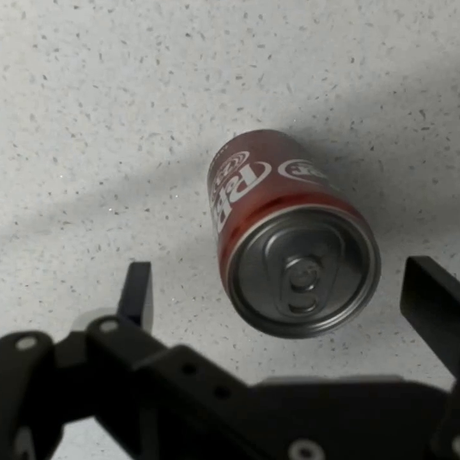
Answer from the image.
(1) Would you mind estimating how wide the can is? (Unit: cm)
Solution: 5.3 centimetres
